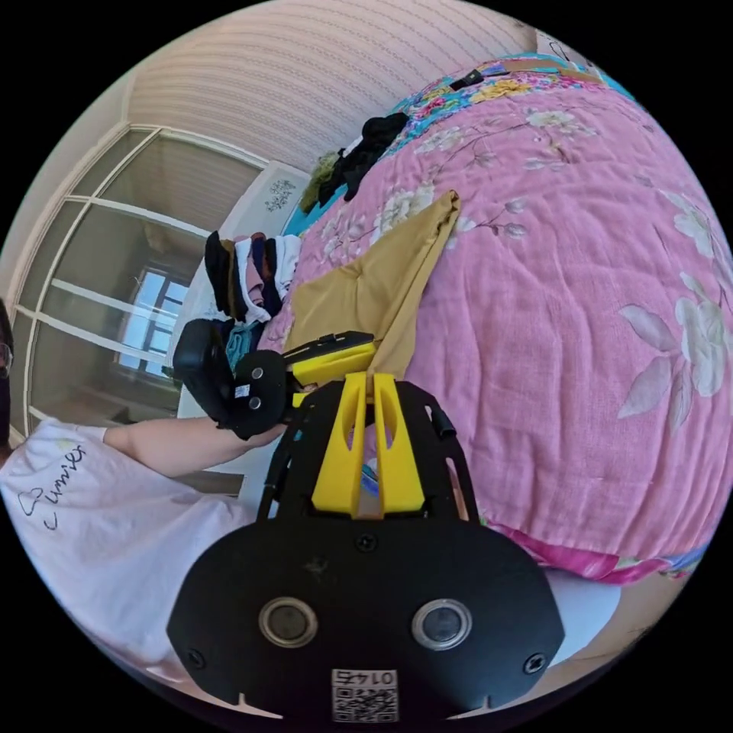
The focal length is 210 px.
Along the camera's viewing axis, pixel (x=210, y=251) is 62.0 centimeters out.
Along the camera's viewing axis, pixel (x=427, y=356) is 22.9 centimeters out.
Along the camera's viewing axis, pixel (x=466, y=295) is 20.4 centimeters out.
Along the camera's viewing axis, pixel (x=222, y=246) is 59.8 centimeters out.
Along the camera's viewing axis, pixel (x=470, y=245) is 20.7 centimeters out.
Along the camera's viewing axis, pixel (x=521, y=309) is 15.7 centimeters out.
